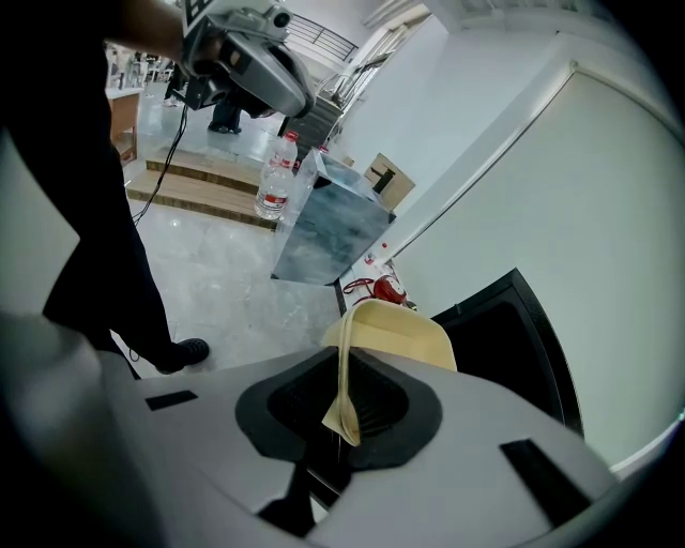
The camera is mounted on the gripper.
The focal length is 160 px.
Operator: What depth does the camera see point (445,330) at? (Unit: inches)
Robot: 9.6 inches
Operator: How far from the camera would you say point (354,265) is? (Unit: inches)
Robot: 49.5 inches
Operator: What distance separates point (269,304) from the tub at (396,333)? (Unit: inches)
Robot: 42.0 inches
Operator: Judge whether the tub at (396,333) lies more than 4 inches away from the camera.
Robot: yes
Operator: Which of the two, point (276,221) or point (293,350), is further from the camera?
Robot: point (276,221)
Operator: Given 20 inches, is point (269,304) nearer the camera than that?
Robot: no
Operator: Give me the range from the camera to point (256,324). (Unit: inches)
Robot: 36.6 inches
